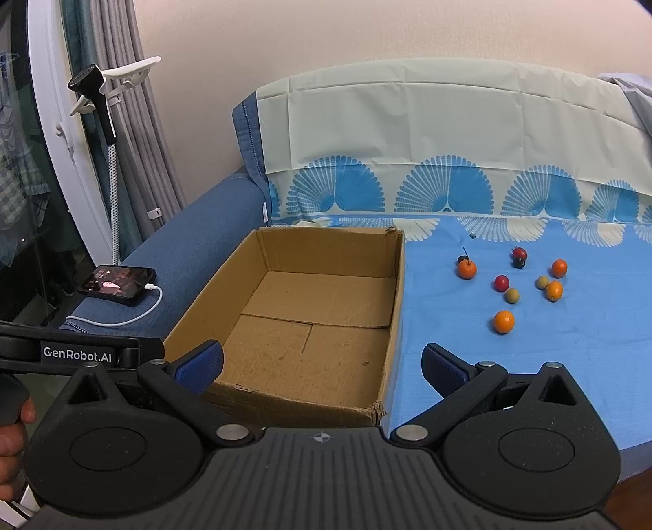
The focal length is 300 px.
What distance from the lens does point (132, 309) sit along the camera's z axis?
39.2 cm

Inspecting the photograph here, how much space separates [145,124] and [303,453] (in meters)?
1.212

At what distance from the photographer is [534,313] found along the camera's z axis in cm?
45.2

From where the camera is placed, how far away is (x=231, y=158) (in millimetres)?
1030

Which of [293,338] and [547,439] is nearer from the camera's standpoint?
[547,439]

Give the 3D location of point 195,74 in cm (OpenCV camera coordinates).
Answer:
(-45.5, -70.6, 85.5)

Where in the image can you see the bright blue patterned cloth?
[530,367]

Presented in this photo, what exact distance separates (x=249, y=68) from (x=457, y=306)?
3.063ft

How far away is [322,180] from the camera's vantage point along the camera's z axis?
0.789 m

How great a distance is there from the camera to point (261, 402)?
0.290 m

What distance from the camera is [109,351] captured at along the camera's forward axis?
0.127 meters

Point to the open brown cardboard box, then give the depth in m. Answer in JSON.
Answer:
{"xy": [285, 326], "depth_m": 0.505}

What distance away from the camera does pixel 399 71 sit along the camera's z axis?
63.9cm

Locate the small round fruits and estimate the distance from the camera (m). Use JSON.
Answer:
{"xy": [513, 297], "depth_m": 0.480}

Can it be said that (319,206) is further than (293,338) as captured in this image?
Yes

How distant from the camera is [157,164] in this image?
0.978m

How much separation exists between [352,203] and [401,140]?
0.713 ft

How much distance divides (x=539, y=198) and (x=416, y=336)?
0.573 m

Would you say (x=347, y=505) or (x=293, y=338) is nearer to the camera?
(x=347, y=505)

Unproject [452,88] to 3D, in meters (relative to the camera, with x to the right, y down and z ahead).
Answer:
(0.329, -0.467, 0.622)
